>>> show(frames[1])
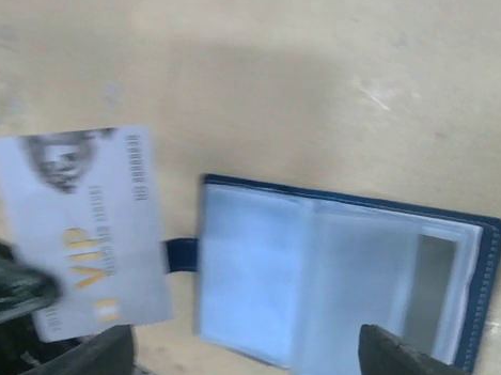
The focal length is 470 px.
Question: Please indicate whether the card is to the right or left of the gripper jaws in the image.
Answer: left

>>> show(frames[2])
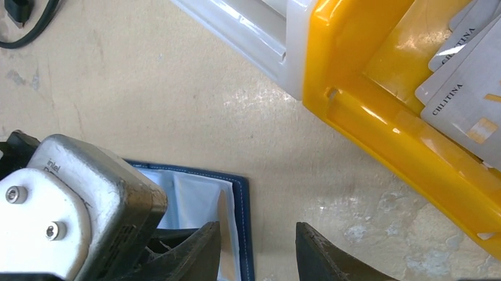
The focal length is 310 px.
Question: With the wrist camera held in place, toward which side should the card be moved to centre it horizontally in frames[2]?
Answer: left

